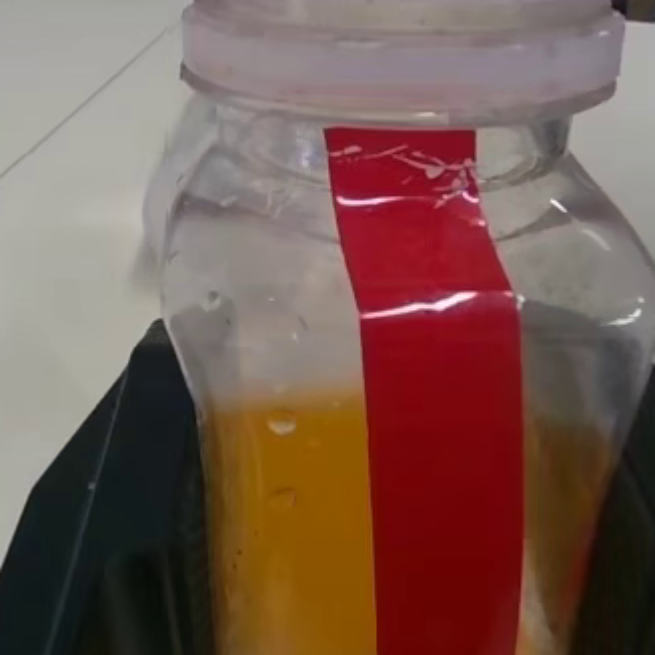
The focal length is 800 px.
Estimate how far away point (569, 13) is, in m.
0.065
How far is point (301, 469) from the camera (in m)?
0.061
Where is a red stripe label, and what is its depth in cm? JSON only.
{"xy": [437, 301], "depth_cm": 5.9}
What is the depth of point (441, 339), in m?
0.059
